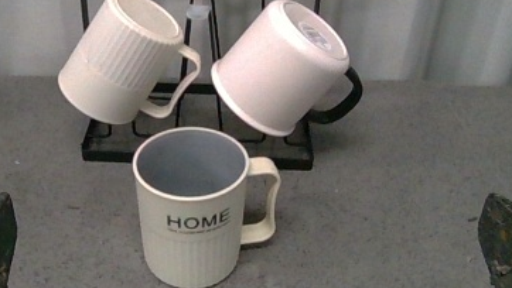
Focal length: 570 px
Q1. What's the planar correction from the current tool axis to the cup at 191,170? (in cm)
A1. 0.8 cm to the left, 22.3 cm down.

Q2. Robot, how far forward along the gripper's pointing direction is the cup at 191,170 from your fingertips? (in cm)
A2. 28.6 cm.

